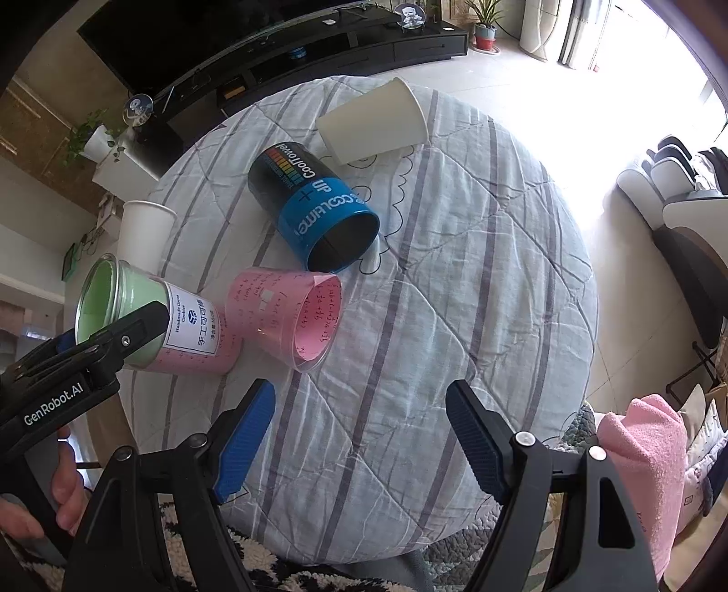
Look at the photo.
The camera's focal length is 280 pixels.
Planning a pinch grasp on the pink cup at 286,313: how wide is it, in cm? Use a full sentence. To fit around the pink cup at 286,313, the fingers should spread 5.7 centimeters.
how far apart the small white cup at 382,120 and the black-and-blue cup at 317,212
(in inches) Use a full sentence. The direct distance between the small white cup at 382,120 and the black-and-blue cup at 317,212 works out to 4.2 inches.
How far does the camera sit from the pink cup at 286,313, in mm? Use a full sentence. The pink cup at 286,313 has a depth from the camera of 164 millimeters.
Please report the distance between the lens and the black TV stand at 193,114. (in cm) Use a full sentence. The estimated depth of the black TV stand at 193,114 from the camera is 127.1 centimeters.
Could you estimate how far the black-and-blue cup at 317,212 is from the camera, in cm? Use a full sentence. From the viewpoint of this photo, the black-and-blue cup at 317,212 is 17.4 centimeters away.
